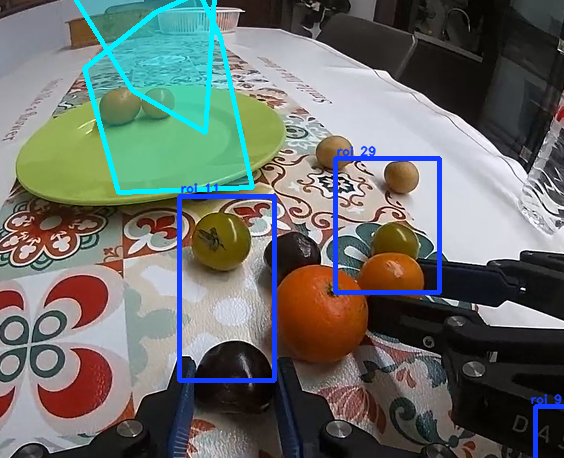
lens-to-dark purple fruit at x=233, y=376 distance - 99 mm
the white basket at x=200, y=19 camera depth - 804 mm
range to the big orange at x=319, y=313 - 119 mm
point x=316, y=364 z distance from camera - 134 mm
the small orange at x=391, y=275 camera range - 145 mm
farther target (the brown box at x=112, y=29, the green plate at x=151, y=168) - the brown box
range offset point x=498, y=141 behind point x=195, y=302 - 1049 mm
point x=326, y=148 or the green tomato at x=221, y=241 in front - the green tomato at x=221, y=241
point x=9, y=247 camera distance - 156 mm
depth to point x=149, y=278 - 156 mm
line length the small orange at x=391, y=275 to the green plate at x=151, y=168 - 174 mm
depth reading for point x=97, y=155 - 234 mm
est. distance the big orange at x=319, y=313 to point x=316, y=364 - 30 mm
